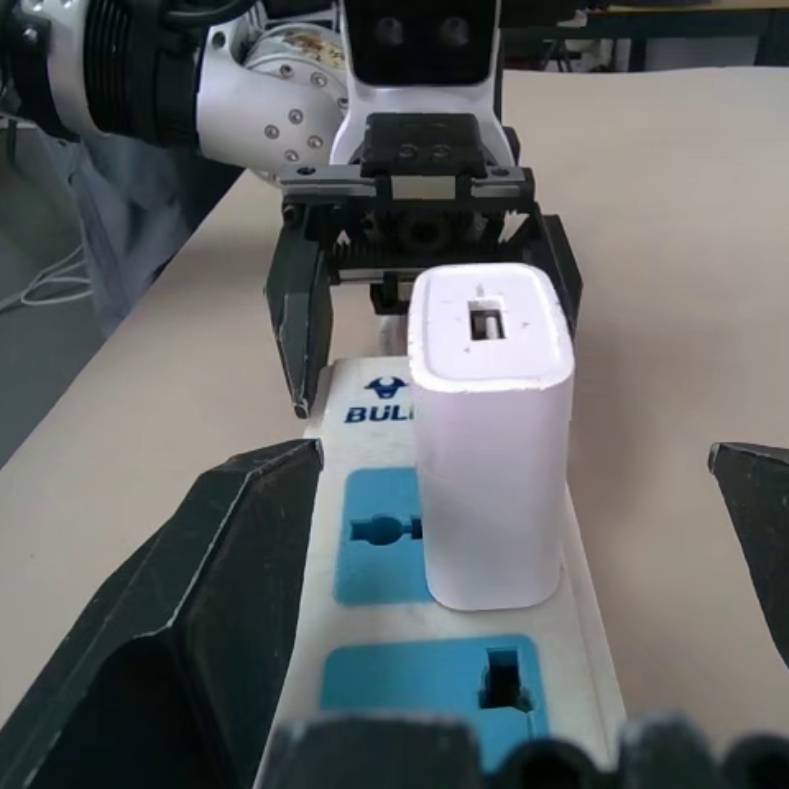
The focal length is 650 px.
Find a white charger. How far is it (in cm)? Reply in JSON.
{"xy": [492, 349], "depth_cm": 9.7}
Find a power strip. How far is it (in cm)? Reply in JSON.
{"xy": [528, 673], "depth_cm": 10.1}
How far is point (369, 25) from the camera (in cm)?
18.1
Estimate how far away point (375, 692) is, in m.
0.099
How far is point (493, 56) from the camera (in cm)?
19.1
